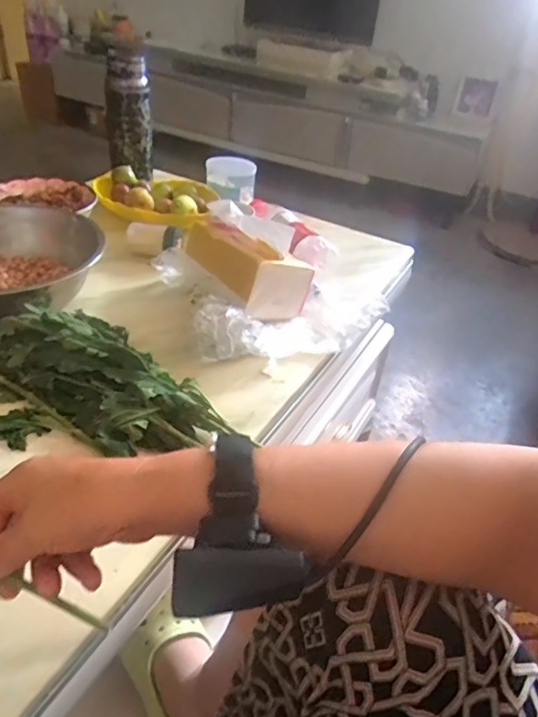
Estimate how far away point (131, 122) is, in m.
0.879
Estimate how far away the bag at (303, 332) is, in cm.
65.7
